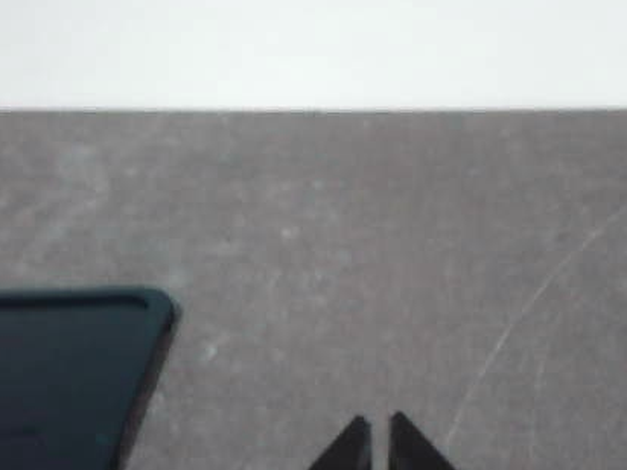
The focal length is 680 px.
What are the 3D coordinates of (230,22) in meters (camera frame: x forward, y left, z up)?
(0.661, 0.076, 0.197)

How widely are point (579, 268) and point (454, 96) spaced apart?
313 millimetres

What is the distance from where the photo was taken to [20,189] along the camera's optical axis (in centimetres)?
54.6

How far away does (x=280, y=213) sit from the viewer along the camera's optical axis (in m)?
0.491

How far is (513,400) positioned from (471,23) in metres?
0.439

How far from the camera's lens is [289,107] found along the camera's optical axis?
2.278 ft

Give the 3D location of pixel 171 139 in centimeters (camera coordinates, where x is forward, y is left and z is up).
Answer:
(63.5, 12.6, 8.5)

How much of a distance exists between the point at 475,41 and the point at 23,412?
51.3 centimetres

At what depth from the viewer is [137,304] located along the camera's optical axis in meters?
0.389

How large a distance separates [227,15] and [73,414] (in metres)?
0.447

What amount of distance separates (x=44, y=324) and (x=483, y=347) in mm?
233

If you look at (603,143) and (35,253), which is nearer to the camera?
(35,253)

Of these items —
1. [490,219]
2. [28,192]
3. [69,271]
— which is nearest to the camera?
[69,271]

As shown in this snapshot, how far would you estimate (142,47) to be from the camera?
67.8cm

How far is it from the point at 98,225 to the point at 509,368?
297 millimetres

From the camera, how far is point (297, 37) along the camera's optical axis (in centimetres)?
66.3

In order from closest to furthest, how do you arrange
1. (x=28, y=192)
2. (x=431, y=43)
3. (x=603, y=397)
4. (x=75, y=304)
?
(x=603, y=397) < (x=75, y=304) < (x=28, y=192) < (x=431, y=43)

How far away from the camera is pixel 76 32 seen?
0.675 m

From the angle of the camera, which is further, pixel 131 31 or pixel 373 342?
pixel 131 31

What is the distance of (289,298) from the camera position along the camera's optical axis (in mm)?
394

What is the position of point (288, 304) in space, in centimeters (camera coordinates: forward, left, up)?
(38.9, 1.4, -4.0)

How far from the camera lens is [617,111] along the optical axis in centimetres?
67.7

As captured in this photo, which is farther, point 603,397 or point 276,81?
point 276,81
